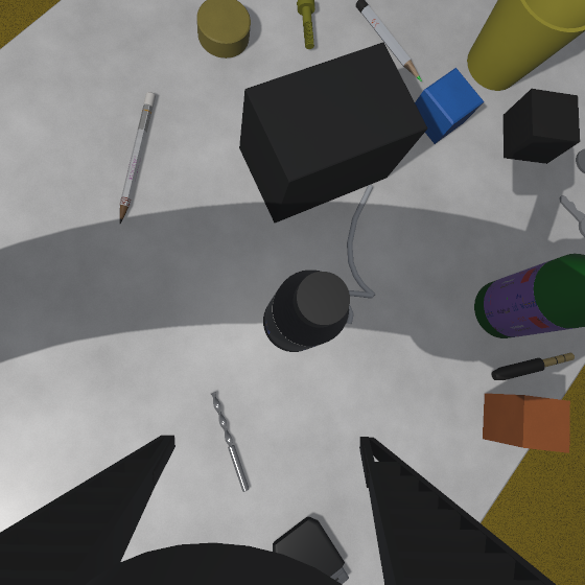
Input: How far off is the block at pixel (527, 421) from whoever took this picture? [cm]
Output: 33.9 cm.
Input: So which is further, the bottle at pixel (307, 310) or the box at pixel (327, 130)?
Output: The box.
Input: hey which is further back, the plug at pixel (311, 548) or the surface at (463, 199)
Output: The surface at (463, 199).
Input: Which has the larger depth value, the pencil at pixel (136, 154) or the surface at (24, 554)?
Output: The pencil at pixel (136, 154).
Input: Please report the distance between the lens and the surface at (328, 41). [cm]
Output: 42.8 cm.
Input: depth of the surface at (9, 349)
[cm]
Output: 34.8 cm.
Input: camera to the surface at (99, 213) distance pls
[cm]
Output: 37.3 cm.
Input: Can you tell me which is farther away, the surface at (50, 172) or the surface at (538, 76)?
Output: The surface at (538, 76).
